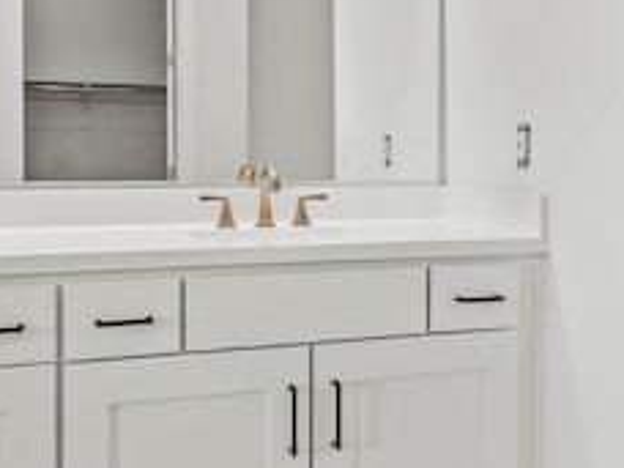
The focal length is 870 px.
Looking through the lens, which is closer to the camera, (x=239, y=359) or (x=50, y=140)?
(x=239, y=359)

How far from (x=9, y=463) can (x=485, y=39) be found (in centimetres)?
147

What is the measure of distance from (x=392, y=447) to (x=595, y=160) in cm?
74

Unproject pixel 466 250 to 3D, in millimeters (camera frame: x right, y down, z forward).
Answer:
(339, 33, 1894)

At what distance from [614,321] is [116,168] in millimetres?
1259

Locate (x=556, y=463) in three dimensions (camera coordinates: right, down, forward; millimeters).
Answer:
(543, 503, 1946)

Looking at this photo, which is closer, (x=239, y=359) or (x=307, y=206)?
(x=239, y=359)

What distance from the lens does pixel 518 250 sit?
1.94 metres

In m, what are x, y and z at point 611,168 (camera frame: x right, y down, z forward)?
(0.60, -0.13, 1.71)

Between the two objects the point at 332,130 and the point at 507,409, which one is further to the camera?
the point at 332,130

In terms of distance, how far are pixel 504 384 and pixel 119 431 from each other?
0.83m

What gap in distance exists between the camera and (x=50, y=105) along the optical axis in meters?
2.17

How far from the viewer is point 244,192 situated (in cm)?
233

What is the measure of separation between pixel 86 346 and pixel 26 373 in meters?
0.11

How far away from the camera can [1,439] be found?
163cm

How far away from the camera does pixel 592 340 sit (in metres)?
1.80

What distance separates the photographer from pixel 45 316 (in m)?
1.64

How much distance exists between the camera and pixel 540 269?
197cm

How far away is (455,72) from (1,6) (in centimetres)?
120

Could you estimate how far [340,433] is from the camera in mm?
1832

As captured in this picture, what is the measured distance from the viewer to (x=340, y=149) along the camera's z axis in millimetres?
2411
